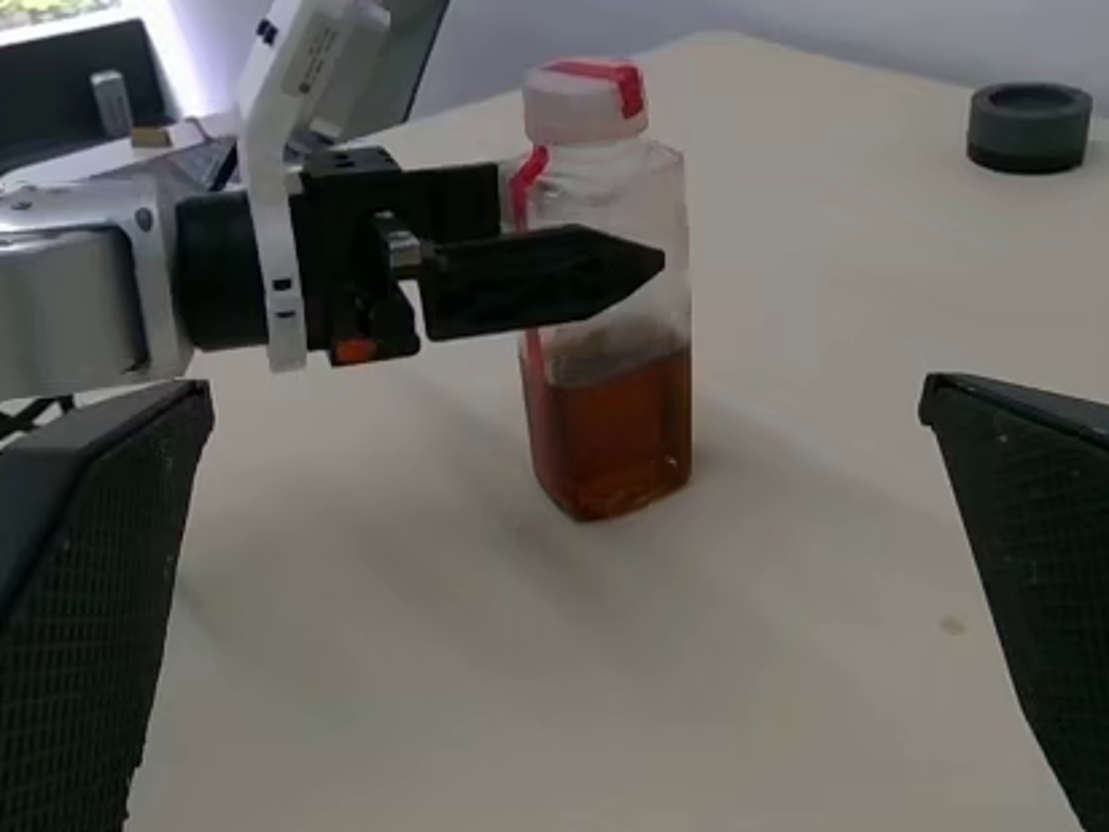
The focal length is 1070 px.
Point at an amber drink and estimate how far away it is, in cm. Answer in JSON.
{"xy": [606, 426], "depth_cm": 35.9}
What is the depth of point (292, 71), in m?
0.29
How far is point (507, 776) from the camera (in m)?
0.29
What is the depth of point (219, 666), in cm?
32.7
